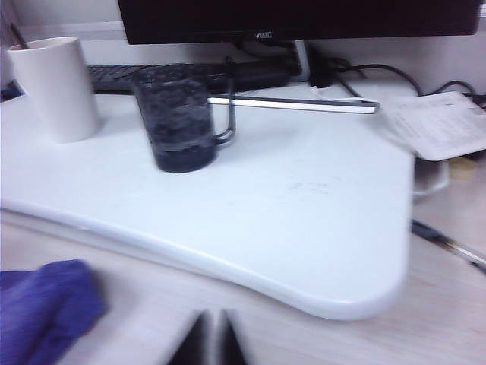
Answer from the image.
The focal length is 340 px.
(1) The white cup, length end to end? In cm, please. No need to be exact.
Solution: ~14 cm
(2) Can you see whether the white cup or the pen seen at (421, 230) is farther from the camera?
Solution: the white cup
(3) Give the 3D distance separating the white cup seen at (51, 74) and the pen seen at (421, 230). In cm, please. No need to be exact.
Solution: ~45 cm
